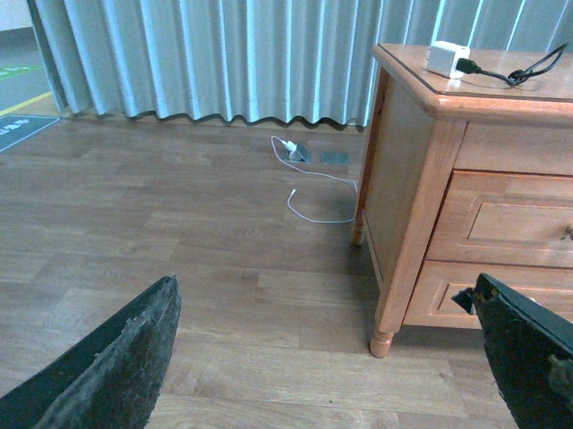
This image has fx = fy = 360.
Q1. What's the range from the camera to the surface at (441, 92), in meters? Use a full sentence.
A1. The distance from the camera to the surface at (441, 92) is 0.397 meters.

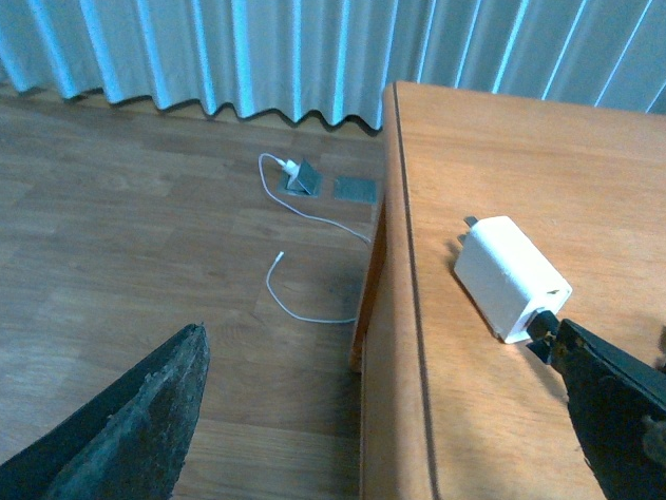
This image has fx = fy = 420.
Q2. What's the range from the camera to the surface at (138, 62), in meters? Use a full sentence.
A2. The distance from the camera to the surface at (138, 62) is 1.360 meters.

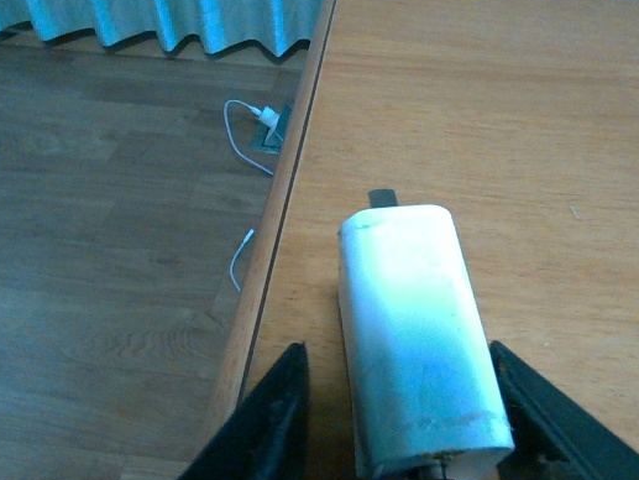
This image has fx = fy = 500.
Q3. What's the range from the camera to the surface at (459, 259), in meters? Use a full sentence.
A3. The distance from the camera to the surface at (459, 259) is 0.099 meters.

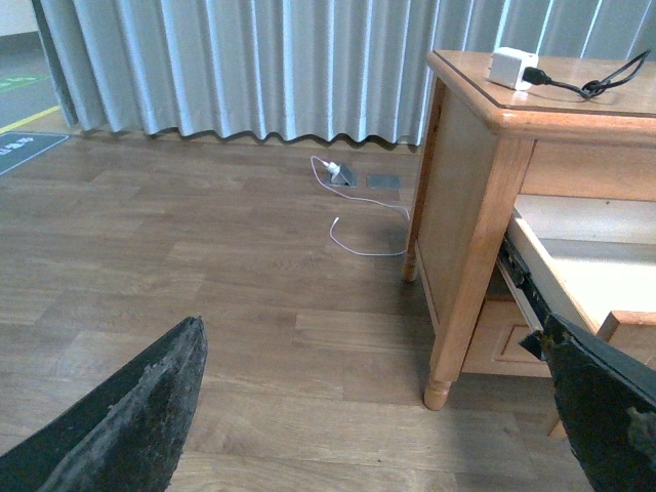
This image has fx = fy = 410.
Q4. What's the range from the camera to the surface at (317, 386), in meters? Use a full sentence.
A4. The distance from the camera to the surface at (317, 386) is 0.733 meters.

